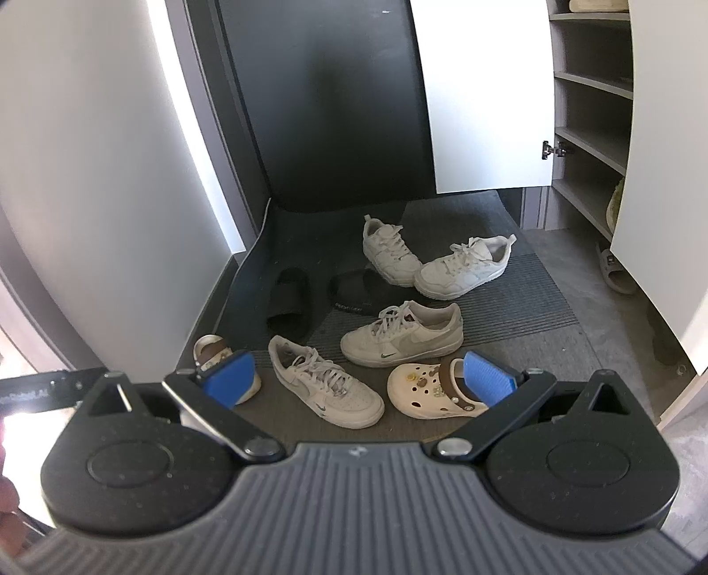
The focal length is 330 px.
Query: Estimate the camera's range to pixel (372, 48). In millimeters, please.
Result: It's roughly 904 mm from the lens.
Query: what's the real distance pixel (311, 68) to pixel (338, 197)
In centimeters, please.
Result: The distance is about 51.1 cm.
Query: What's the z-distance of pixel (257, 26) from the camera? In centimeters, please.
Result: Depth: 84.6 cm.
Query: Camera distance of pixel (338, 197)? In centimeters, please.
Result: 125.6 cm.
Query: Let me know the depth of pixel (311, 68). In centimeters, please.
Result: 95.2 cm.
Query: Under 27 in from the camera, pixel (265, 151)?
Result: no
